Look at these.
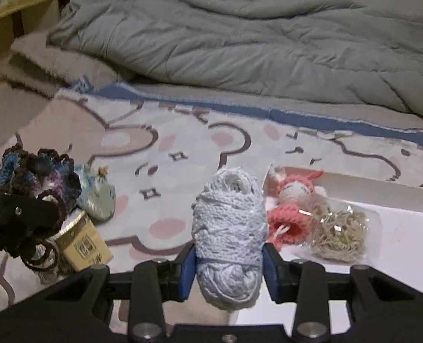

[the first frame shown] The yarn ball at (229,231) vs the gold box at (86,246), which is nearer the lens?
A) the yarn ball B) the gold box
A

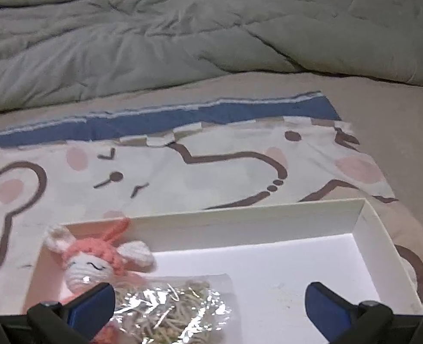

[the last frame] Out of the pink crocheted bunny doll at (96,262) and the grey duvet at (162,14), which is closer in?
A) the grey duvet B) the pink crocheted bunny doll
B

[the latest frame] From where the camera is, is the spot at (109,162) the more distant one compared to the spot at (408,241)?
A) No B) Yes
B

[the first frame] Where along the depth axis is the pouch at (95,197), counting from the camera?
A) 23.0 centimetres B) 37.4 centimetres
B

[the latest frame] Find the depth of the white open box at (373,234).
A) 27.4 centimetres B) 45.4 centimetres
A

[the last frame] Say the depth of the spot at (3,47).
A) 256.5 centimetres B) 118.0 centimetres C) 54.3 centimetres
C

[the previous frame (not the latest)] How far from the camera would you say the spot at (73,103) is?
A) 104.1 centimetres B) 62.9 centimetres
B

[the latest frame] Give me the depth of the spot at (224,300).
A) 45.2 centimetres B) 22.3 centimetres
B

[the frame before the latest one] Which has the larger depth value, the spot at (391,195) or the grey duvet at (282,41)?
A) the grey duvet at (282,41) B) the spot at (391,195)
A

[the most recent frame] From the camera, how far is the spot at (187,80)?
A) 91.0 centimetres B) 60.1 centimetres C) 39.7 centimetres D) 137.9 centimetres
B

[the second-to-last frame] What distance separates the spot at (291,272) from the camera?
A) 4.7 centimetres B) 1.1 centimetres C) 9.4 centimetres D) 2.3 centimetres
C

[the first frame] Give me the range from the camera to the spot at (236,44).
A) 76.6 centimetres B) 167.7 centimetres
A

